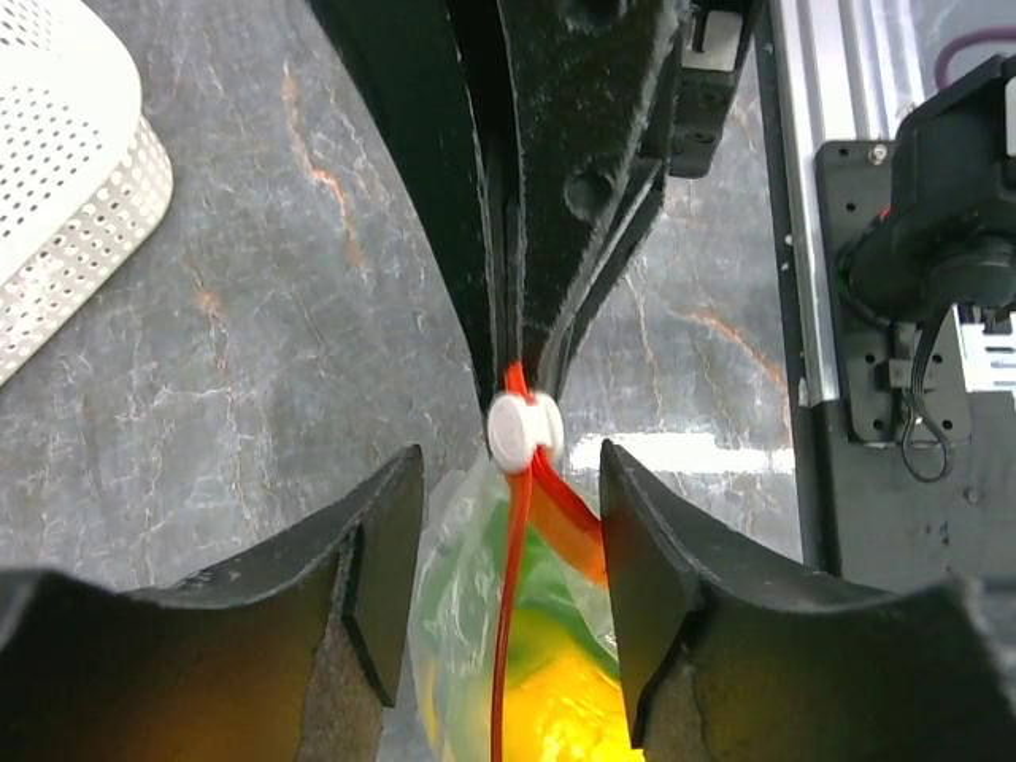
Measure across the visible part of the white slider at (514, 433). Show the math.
Physical size ≈ 1.6 cm
Endpoints: (488, 433), (562, 433)
Size in the image = 562 - 488 = 74 px
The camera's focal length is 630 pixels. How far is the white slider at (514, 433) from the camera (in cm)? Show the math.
Depth = focal length · physical size / size in the image = 630 · 1.6 / 74 = 13.6 cm
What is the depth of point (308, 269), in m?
0.41
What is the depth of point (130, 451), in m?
0.38
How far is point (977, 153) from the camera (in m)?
0.25
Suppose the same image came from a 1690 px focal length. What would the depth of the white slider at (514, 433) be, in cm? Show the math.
Depth = focal length · physical size / size in the image = 1690 · 1.6 / 74 = 36.5 cm
